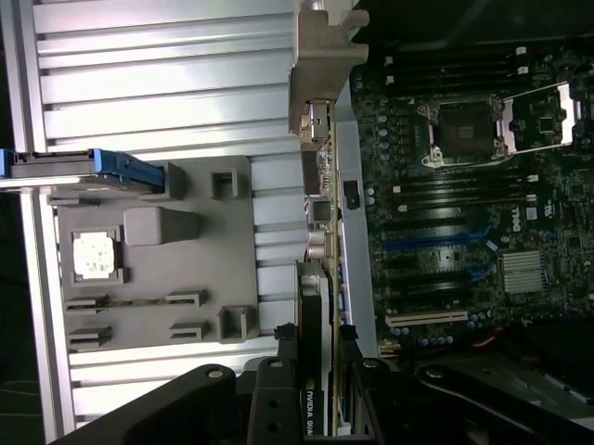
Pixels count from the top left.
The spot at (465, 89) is 0.7 inches above the table.
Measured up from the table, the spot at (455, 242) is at 0.7 inches.
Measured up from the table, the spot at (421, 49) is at 0.7 inches.
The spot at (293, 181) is 0.0 inches above the table.
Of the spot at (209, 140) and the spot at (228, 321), the spot at (228, 321) is higher.
